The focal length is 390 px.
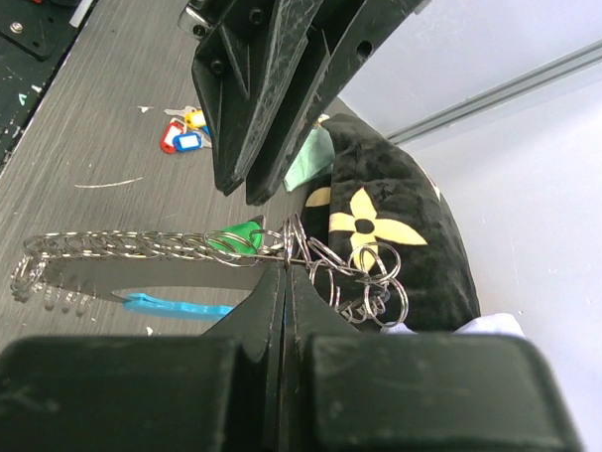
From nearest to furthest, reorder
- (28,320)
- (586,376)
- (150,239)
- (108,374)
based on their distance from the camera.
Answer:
(108,374) → (150,239) → (28,320) → (586,376)

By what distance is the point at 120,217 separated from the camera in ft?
1.449

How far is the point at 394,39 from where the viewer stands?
0.795 m

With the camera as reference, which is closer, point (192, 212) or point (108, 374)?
point (108, 374)

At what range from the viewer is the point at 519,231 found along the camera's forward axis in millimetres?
745

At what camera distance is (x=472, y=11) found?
728mm

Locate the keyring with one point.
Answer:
(118, 245)

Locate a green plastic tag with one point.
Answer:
(246, 228)

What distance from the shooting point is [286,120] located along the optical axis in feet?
0.528

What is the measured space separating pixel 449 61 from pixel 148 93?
634 mm

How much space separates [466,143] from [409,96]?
173 millimetres

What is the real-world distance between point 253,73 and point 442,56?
788 mm

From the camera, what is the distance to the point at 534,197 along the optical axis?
753 mm

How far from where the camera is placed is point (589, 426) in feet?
1.862

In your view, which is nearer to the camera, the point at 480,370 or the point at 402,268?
the point at 480,370

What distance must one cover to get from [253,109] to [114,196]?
0.353m

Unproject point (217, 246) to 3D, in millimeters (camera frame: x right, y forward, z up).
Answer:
(-33, 155, -8)

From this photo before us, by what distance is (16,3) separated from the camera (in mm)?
405

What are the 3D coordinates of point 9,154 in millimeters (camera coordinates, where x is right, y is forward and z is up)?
(-288, 374, 71)
